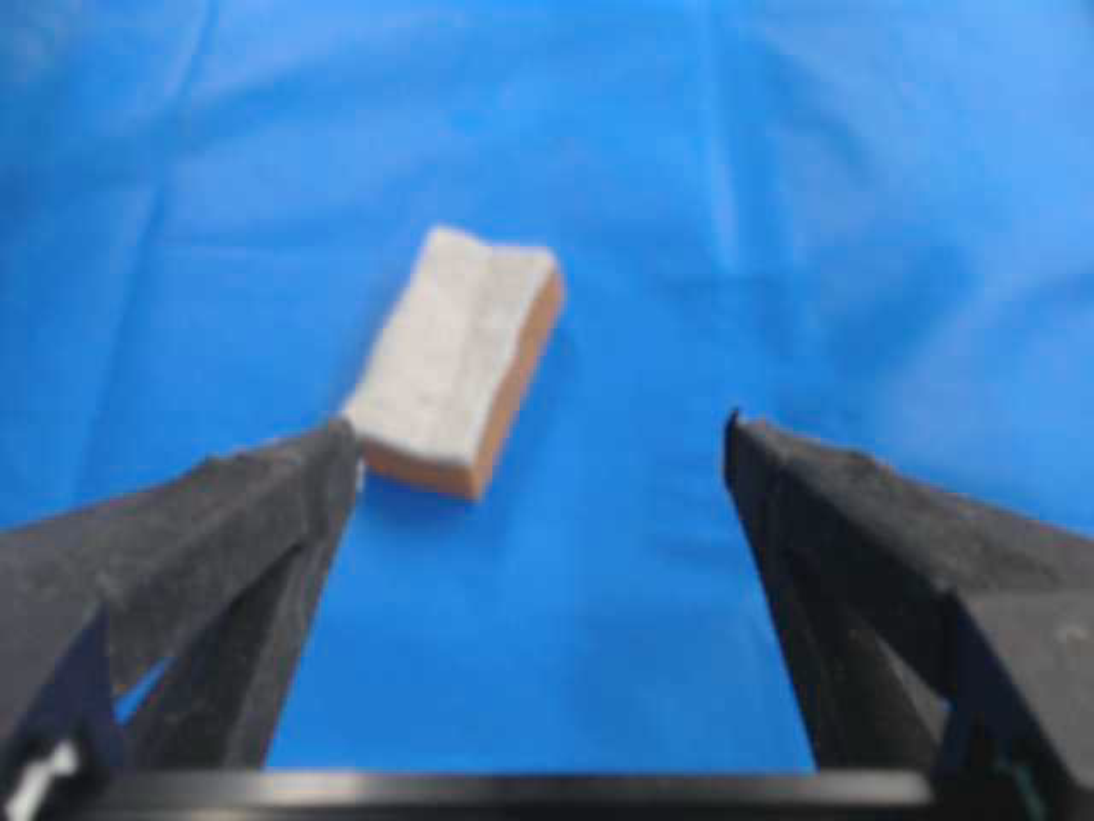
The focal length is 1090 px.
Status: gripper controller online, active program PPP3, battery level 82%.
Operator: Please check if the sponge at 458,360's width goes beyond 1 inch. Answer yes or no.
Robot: Yes.
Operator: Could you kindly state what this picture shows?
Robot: The picture shows an open pair of dark gripper fingers above a blue sheet on which a sponge-like block with a pale top and orange-brown sides is lying.
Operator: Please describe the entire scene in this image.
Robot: A block with a pale top and orange-brown sides rests on a creased, bright blue sheet. Two dark gripper fingers extend into view from the lower left and lower right, with the block lying near the tip of the left finger. The image is somewhat blurry, and no other loose objects are evident.
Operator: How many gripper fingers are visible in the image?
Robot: There are two gripper fingers visible.
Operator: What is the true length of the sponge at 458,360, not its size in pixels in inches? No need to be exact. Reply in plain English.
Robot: Roughly 4 inches at its longest.
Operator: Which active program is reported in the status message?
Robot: The active program is PPP3.
